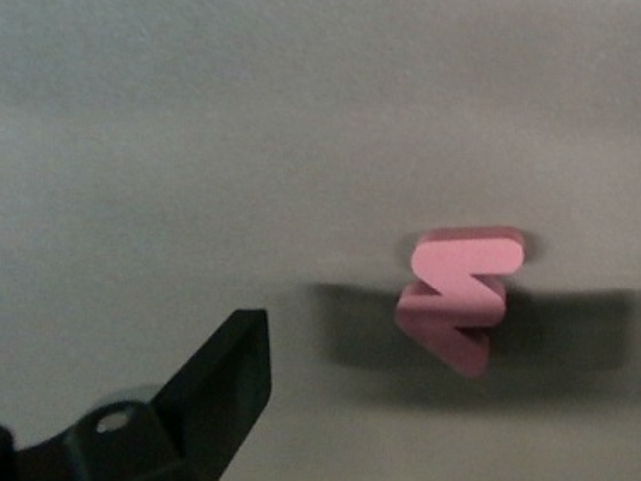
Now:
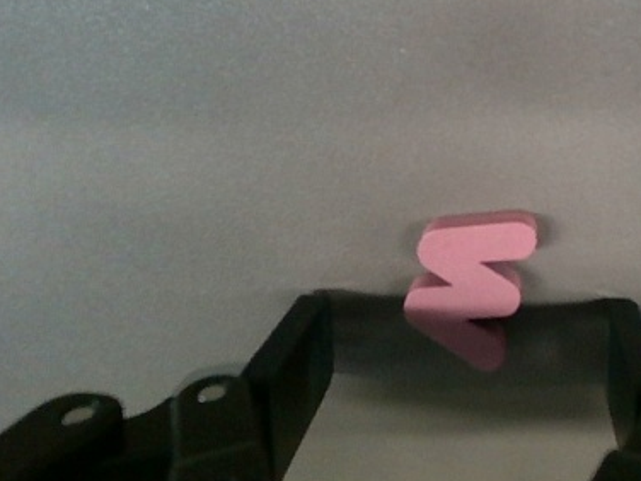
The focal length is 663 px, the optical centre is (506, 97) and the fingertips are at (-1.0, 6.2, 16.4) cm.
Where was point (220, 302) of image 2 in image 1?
[221, 299]
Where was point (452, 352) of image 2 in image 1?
[438, 357]
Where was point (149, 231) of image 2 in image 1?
[155, 229]
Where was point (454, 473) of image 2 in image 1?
[431, 461]
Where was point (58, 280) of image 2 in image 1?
[64, 271]
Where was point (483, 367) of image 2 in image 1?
[467, 373]
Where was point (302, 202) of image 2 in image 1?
[304, 208]
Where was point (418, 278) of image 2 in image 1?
[410, 286]
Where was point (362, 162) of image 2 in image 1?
[362, 174]
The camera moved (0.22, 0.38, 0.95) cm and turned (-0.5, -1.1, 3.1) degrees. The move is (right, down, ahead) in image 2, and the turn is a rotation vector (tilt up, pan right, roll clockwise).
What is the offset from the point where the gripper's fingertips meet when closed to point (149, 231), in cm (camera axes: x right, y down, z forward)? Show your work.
In image 1: (155, 229)
Lens distortion: small
Without the rotation = (155, 229) rotated by (0.5, 1.1, -3.1) degrees = (179, 240)
Shift in x = 179 - 149 = 30 px
Pixels from centre = 179 - 506 = -327 px
Depth = (focal length * move right - pixels from centre * move ahead) / shift = (663 * 0.22 - (-327) * 0.95) / 30 = (145.86 - (-310.65)) / 30 = 456.51 / 30 = 15.2 cm
Right of the camera = (x - centre x) * depth / focal length = (149 - 506) * 15.2 / 663 = -8.2 cm
Down from the camera = (y - centre y) * depth / focal length = (231 - 97) * 15.2 / 663 = 3.1 cm
From the fingertips = (right, down, depth) - fingertips = (-8.2, 3.1, 15.2) - (-1.0, 6.2, 16.4) = (-7.2, -3.1, -1.2) cm
Would closing now pinch that exact spot? no
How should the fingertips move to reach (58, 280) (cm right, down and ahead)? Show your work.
In image 1: (64, 271)
Lens distortion: small
Without the rotation = (64, 271) rotated by (0.5, 1.1, -3.1) degrees = (93, 286)
Shift in x = 93 - 58 = 35 px
Pixels from centre = 93 - 506 = -413 px
Depth = (focal length * move right - pixels from centre * move ahead) / shift = (663 * 0.22 - (-413) * 0.95) / 35 = (145.86 - (-392.35)) / 35 = 538.21 / 35 = 15.4 cm
Right of the camera = (x - centre x) * depth / focal length = (58 - 506) * 15.4 / 663 = -10.4 cm
Down from the camera = (y - centre y) * depth / focal length = (280 - 97) * 15.4 / 663 = 4.3 cm
From the fingertips = (right, down, depth) - fingertips = (-10.4, 4.3, 15.4) - (-1.0, 6.2, 16.4) = (-9.4, -1.9, -1.0) cm
Would closing now pinch that exact spot? no
